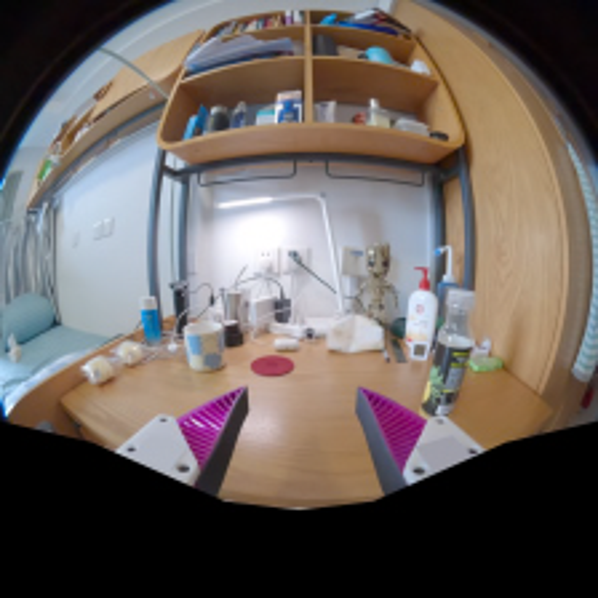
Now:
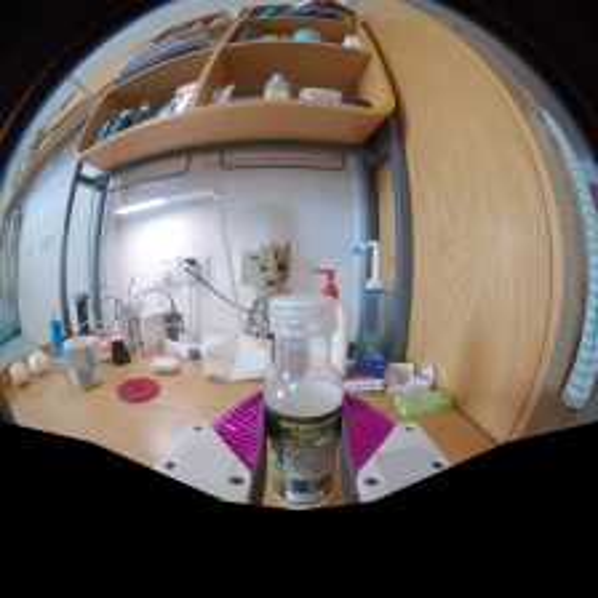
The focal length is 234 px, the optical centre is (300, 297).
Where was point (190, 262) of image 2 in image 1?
[294, 255]
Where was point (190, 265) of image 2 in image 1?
[294, 257]
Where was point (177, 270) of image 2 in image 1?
[277, 261]
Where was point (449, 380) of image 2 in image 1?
[501, 349]
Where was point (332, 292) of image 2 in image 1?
[426, 285]
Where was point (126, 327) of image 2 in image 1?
[235, 312]
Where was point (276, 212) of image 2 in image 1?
[366, 215]
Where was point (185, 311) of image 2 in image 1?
[285, 297]
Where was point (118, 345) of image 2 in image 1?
[233, 329]
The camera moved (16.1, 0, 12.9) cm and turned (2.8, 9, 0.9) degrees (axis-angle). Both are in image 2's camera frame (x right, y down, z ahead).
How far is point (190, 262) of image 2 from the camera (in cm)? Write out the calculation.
Match in image 1: (294, 255)
Lens distortion: too large to triangulate
Depth by eye ≈ 58.1 cm
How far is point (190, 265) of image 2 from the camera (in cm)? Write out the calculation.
Match in image 1: (294, 257)
Lens distortion: too large to triangulate
Depth by eye ≈ 58.4 cm
